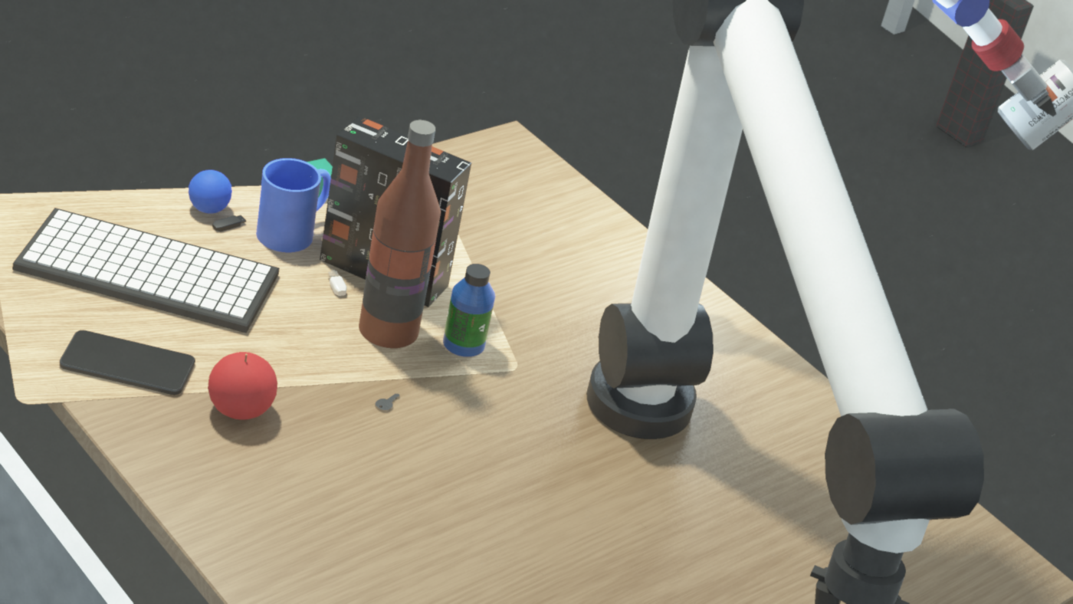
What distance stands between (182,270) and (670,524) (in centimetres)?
69.0

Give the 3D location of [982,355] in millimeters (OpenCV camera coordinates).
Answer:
(960, 115, 4144)

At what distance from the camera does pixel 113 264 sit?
2.39 metres

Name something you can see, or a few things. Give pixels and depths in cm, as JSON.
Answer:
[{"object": "bottle", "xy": [470, 313], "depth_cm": 235.4}, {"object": "plug", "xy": [228, 223], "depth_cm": 251.3}]

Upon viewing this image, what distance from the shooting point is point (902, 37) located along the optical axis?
5259 mm

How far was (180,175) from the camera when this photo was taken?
414.6 centimetres

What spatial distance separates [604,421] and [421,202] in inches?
13.60

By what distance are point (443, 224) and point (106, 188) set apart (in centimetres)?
186.1

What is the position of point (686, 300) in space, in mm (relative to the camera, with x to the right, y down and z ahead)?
(175, -1, 2247)

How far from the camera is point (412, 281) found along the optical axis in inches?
91.55

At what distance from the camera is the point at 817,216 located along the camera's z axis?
1.88 metres

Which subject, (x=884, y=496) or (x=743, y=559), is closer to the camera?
(x=884, y=496)

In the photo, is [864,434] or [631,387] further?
[631,387]

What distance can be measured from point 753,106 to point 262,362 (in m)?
0.65

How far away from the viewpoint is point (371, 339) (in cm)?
238.2

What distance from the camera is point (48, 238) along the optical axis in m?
2.41

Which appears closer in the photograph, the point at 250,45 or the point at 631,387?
the point at 631,387

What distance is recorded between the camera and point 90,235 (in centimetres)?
243.2
